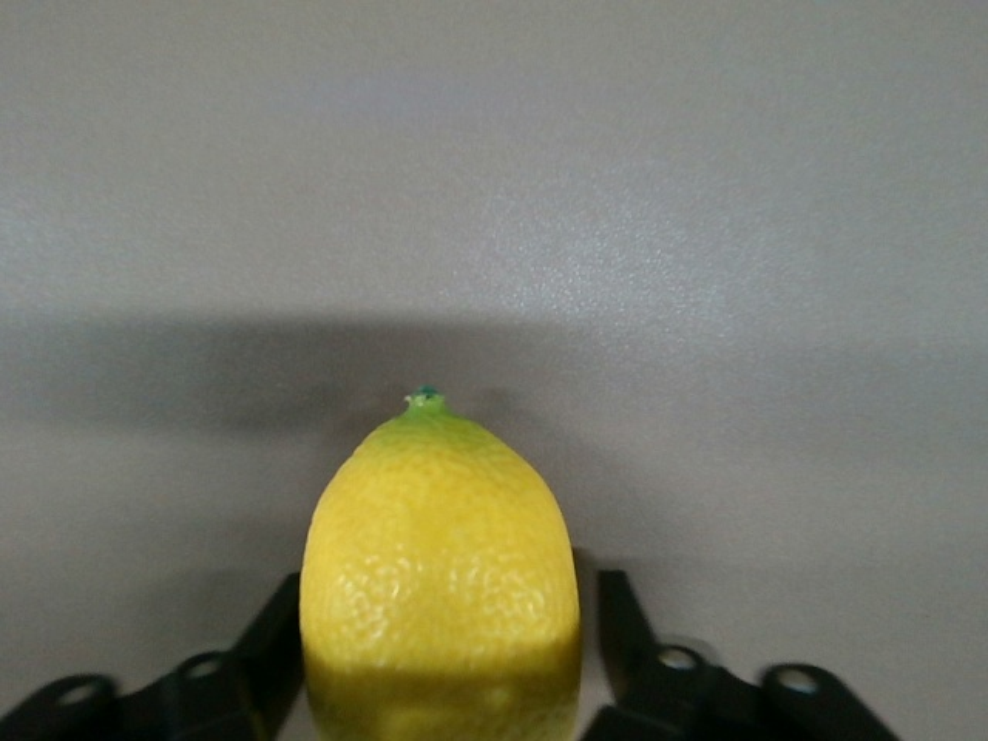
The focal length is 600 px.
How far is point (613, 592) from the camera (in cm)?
13.9
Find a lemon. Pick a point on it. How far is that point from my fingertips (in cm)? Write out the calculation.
Where the fingertips would meet: pixel (458, 590), depth ~ 16.4 cm
Lemon: pixel (440, 605), depth ~ 10.4 cm
Forward = object depth - fingertip depth = 10.4 - 16.4 = -6.0 cm
Right of the fingertips ~ 0.1 cm
Down from the fingertips ~ -1.9 cm
Total distance = sqrt(forward**2 + right**2 + down**2) = sqrt((-6.0)**2 + 0.1**2 + (-1.9)**2) = 6.3 cm
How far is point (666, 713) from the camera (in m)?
0.09
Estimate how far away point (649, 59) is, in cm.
15.0
